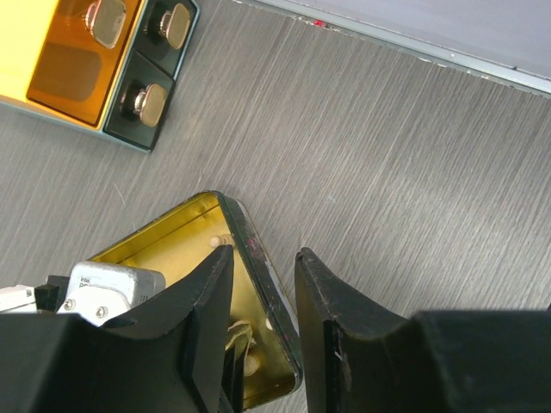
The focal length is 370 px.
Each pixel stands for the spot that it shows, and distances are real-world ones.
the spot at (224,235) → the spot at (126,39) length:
190 mm.
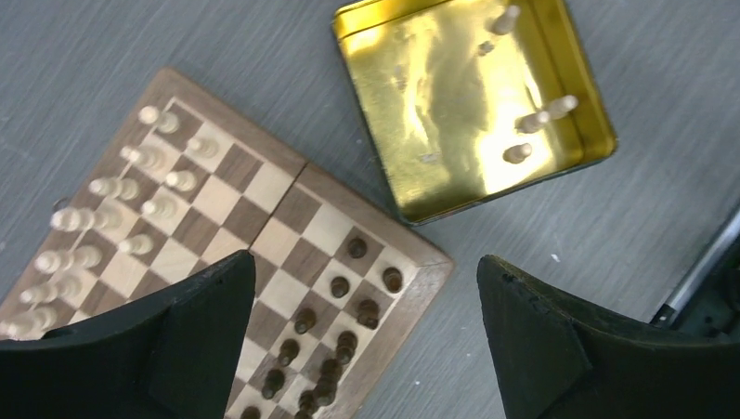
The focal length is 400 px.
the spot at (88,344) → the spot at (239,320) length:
70 mm.
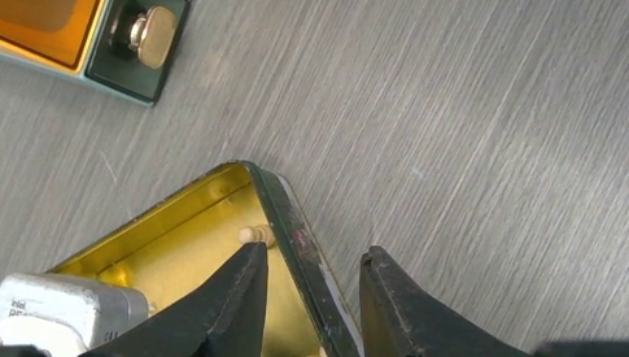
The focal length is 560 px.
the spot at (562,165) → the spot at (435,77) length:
89 mm.
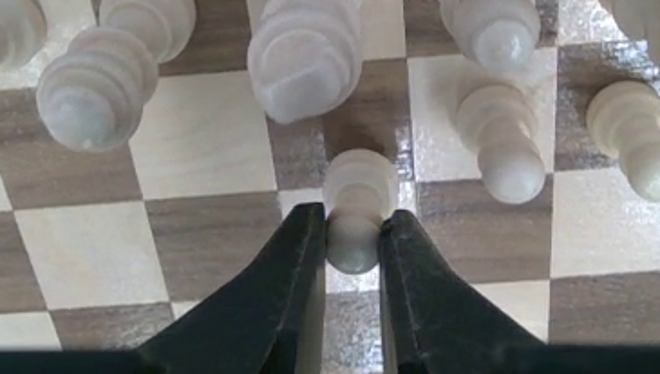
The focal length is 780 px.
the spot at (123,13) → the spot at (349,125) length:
53 mm.
